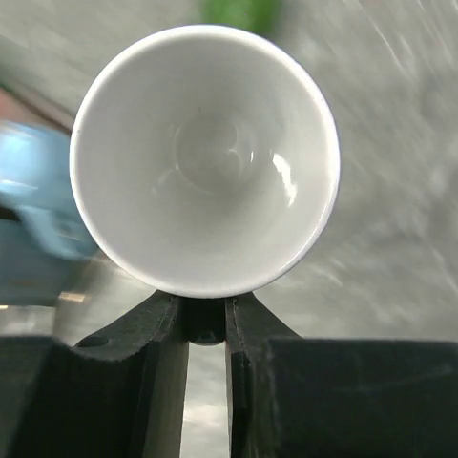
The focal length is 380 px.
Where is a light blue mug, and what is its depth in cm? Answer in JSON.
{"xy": [19, 161], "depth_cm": 29.9}
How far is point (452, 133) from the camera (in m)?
0.34
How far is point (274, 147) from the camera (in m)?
0.12
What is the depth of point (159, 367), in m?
0.07
